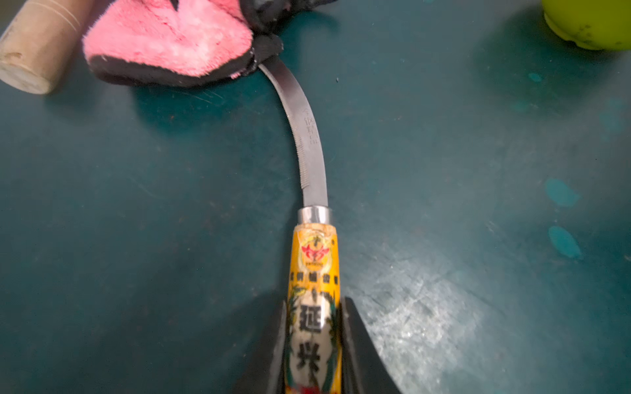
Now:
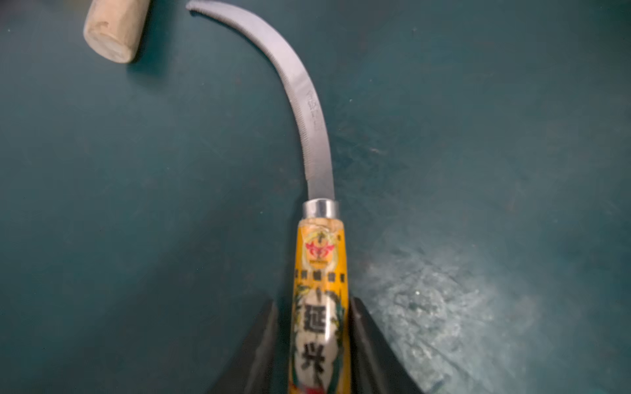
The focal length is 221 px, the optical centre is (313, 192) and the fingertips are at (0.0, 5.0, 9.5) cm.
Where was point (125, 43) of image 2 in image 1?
[42, 75]
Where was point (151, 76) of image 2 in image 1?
[72, 108]
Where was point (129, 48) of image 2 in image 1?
[48, 80]
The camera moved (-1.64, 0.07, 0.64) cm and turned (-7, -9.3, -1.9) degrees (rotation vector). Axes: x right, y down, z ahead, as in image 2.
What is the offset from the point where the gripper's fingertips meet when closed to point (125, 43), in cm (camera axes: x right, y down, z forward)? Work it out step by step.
Match in image 1: (42, 75)
Lens distortion: small
With the camera's turn undone = (42, 75) rotated by (7, 9.3, 1.9) degrees = (107, 53)
Shift in x = 107 - 125 = -18 px
Pixels from centre = 107 - 313 = -206 px
Depth = (focal length · move right - pixels from centre · move ahead) / shift = (221 · (-1.64) - (-206) · 0.64) / (-18) = (-362.44 - (-131.84)) / (-18) = -230.6 / (-18) = 12.8 cm
Right of the camera ≈ -10.9 cm
Down from the camera ≈ -8.1 cm
Offset = (right, down, depth) - fingertips = (-10.9, -8.1, 12.8) - (0.0, 5.0, 9.5) = (-10.9, -13.1, 3.3) cm
Would the fingertips close on that exact spot? no
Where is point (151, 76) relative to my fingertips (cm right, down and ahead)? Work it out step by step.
Match in image 1: (72, 108)
Lens distortion: small
With the camera's turn undone = (72, 108) rotated by (7, 9.3, 1.9) degrees = (132, 84)
Shift in x = 132 - 151 = -19 px
Pixels from centre = 132 - 313 = -181 px
Depth = (focal length · move right - pixels from centre · move ahead) / shift = (221 · (-1.64) - (-181) · 0.64) / (-19) = (-362.44 - (-115.84)) / (-19) = -246.6 / (-19) = 13.0 cm
Right of the camera ≈ -9.6 cm
Down from the camera ≈ -6.4 cm
Offset = (right, down, depth) - fingertips = (-9.6, -6.4, 13.0) - (0.0, 5.0, 9.5) = (-9.6, -11.4, 3.5) cm
Would the fingertips close on that exact spot? no
